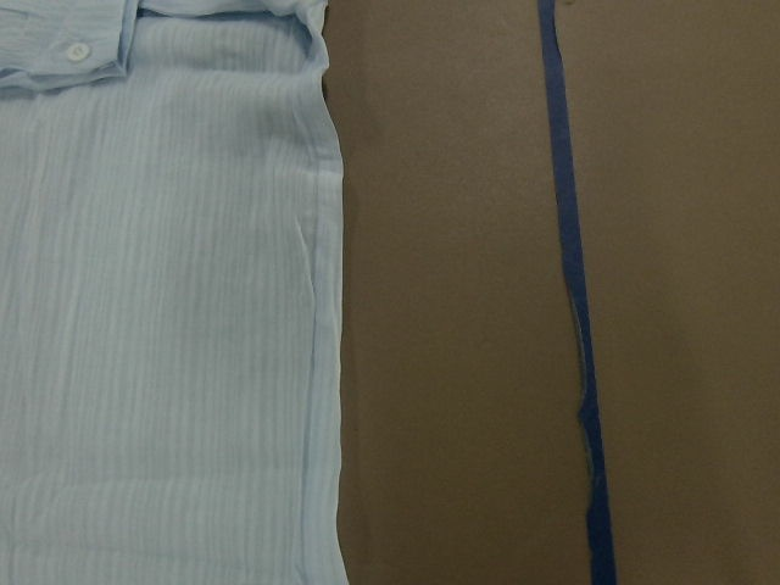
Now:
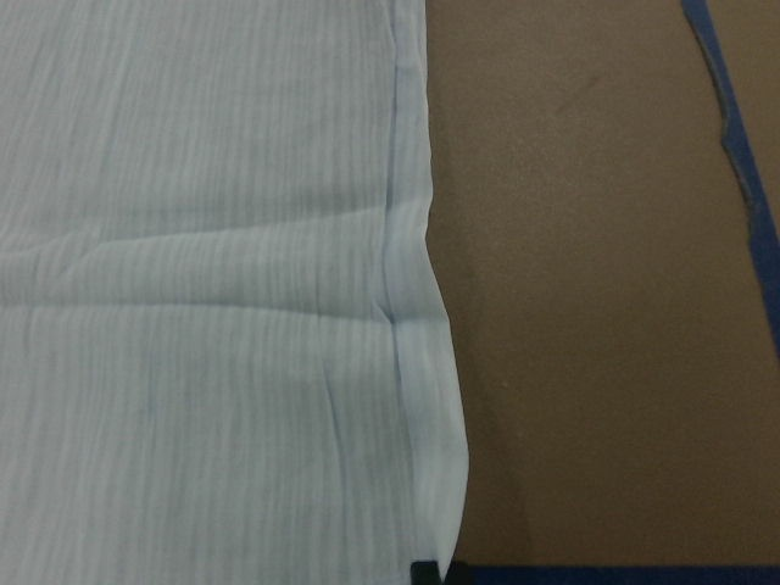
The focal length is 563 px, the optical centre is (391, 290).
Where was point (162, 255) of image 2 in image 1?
[119, 503]
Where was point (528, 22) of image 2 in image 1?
[431, 275]
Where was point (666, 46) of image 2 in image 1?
[544, 311]
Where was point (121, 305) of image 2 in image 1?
[87, 550]
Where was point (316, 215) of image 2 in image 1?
[245, 470]
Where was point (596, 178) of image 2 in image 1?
[474, 445]
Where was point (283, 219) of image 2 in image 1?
[218, 473]
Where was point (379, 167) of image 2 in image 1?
[298, 425]
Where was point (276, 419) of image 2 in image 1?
out of view
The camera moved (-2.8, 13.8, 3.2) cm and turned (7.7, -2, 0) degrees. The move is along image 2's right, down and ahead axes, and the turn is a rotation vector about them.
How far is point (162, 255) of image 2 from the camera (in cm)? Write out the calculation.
In image 1: (119, 503)
Lens distortion: small
With the camera's turn undone = (119, 503) rotated by (-7.7, 2, 0) degrees = (127, 590)
Parallax in y = 590 - 255 = 335 px
Pixels from centre = 590 - 290 = 300 px
Depth = (focal length × move down - pixels from centre × move ahead) / parallax = (563 × 13.8 - 300 × 3.2) / 335 = (7769.4 - 960) / 335 = 6809.4 / 335 = 20.3 cm
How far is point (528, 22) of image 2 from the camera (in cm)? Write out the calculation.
In image 1: (431, 275)
Lens distortion: small
With the camera's turn undone = (431, 275) rotated by (-7.7, 2, 0) degrees = (451, 351)
Parallax in y = 351 - 22 = 329 px
Pixels from centre = 351 - 290 = 61 px
Depth = (focal length × move down - pixels from centre × move ahead) / parallax = (563 × 13.8 - 61 × 3.2) / 329 = (7769.4 - 195.2) / 329 = 7574.2 / 329 = 23.0 cm
